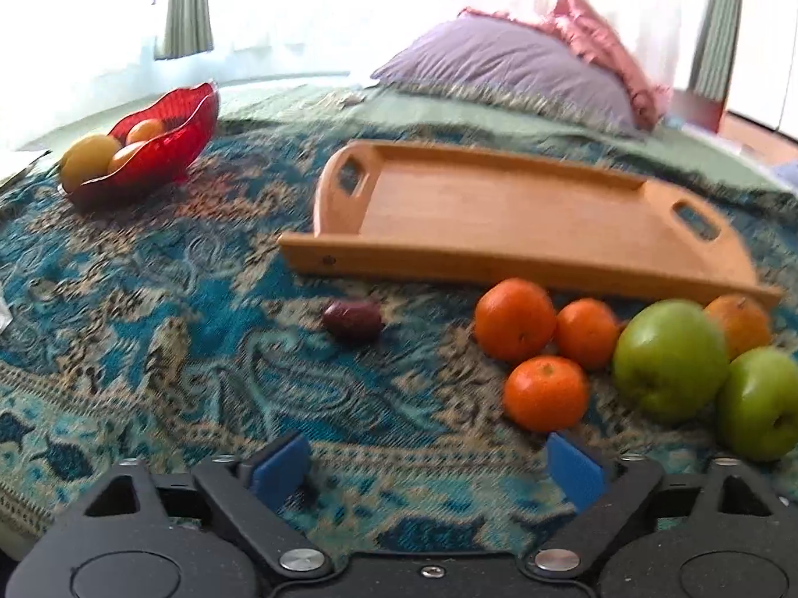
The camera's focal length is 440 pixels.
Any empty wooden tray in view?
yes
How much is the width of the dark red fruit? Report lengths in inches.
approx. 1.2 inches
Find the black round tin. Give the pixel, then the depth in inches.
not visible
